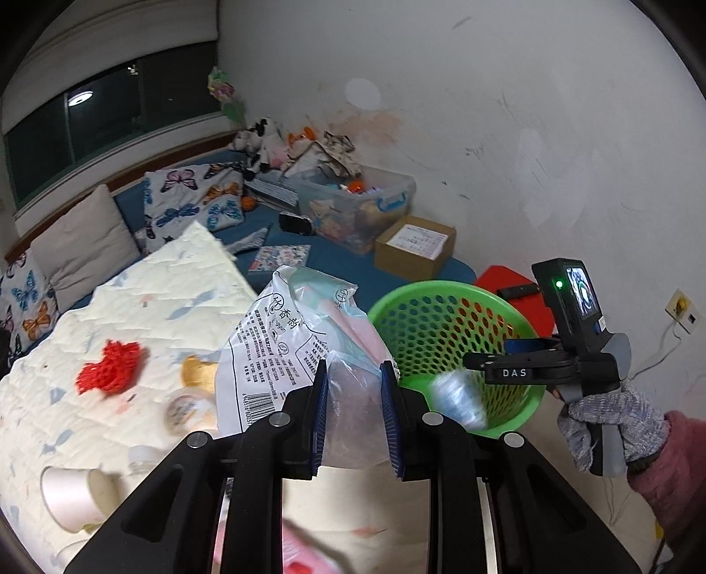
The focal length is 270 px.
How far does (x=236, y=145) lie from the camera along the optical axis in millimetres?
1357

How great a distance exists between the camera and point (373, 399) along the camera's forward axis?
0.11m

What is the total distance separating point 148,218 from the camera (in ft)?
3.66

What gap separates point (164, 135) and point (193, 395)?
7.450 ft

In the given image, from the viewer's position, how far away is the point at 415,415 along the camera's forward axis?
0.08 metres

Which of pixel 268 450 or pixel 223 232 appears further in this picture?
pixel 223 232

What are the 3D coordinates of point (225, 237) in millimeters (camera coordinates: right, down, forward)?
(-601, -299, 1164)

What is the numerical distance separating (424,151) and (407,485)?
0.99m

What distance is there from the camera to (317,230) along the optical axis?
108.3cm

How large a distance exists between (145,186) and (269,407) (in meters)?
1.58

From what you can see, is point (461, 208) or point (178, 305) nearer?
point (178, 305)

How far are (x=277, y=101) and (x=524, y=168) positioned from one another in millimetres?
1371

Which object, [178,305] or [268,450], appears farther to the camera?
[178,305]

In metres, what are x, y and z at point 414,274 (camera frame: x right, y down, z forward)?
(0.198, -0.081, 0.843)

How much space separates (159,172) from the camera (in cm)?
107.9

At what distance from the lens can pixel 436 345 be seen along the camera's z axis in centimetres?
49.9

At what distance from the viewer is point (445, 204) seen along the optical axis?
0.92 meters
